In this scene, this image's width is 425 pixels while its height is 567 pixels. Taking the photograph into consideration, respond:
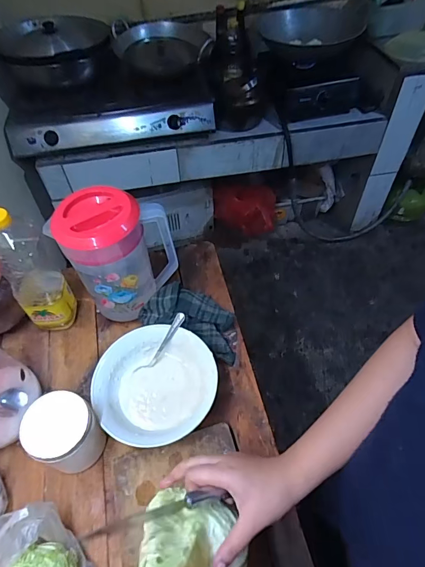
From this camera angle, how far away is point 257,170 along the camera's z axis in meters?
1.458

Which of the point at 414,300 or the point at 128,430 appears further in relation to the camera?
the point at 414,300

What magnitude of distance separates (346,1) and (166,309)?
5.807 ft

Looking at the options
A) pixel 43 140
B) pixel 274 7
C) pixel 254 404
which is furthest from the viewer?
pixel 274 7

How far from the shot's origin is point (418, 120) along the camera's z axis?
1484mm

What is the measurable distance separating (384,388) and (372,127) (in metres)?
1.337

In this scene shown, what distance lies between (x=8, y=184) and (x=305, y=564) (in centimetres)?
128.6

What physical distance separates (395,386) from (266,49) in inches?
61.08

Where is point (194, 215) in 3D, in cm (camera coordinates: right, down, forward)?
(-8.3, -31.7, 173.7)

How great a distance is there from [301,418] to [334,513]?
85.2 centimetres

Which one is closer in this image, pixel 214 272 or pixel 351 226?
pixel 214 272

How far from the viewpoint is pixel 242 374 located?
2.063ft

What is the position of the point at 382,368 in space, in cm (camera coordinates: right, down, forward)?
(18.3, 9.1, 40.3)

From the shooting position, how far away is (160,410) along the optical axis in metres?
0.582

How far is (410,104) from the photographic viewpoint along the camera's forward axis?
1.411 metres

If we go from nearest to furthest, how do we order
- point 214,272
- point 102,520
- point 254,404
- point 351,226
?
point 102,520 → point 254,404 → point 214,272 → point 351,226

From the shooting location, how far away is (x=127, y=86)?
4.246 feet

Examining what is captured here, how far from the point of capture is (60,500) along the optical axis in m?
0.536

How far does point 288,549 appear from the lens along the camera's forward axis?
18.77 inches

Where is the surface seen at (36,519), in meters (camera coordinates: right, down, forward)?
(-0.214, 0.286, 0.454)

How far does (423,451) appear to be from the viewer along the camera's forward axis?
0.256 meters

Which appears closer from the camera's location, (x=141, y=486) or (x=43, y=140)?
(x=141, y=486)

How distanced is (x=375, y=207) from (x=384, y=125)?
0.425 metres
